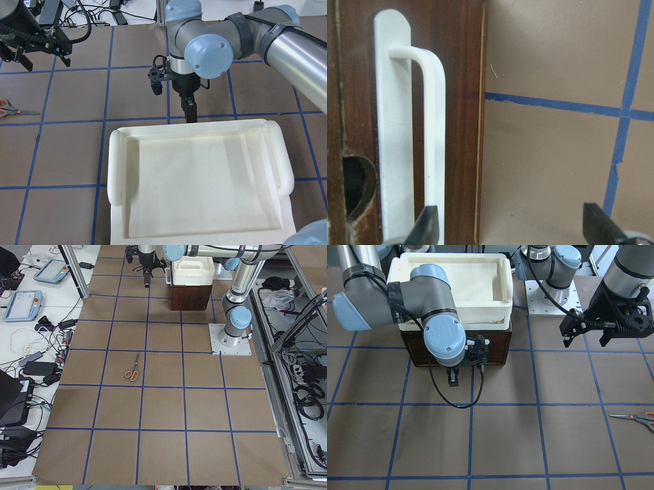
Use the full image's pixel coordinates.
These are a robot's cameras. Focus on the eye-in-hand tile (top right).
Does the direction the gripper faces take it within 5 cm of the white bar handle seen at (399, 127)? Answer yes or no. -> no
